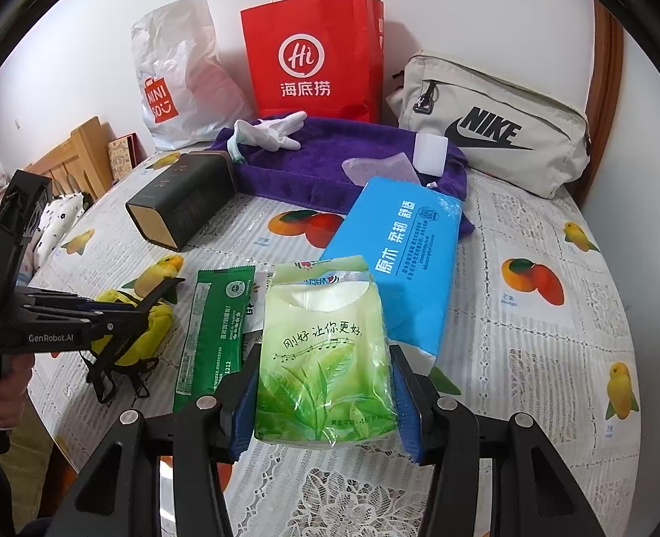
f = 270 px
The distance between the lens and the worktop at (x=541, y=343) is 17.6 centimeters.
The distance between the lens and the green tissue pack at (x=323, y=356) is 9.8 centimeters.
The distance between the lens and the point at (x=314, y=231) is 27.8 centimeters.
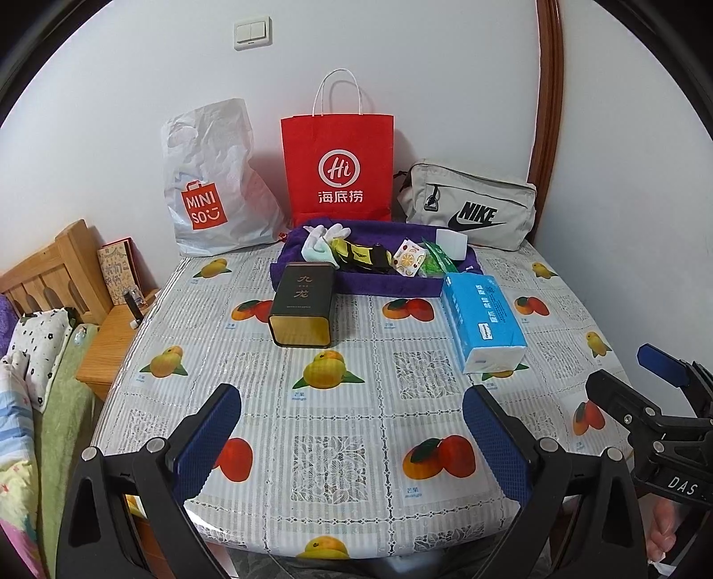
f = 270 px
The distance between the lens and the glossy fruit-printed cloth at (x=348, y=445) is 27.4 centimeters.
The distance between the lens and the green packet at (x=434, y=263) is 48.3 centimeters.
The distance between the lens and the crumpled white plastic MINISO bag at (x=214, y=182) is 42.4 centimeters.
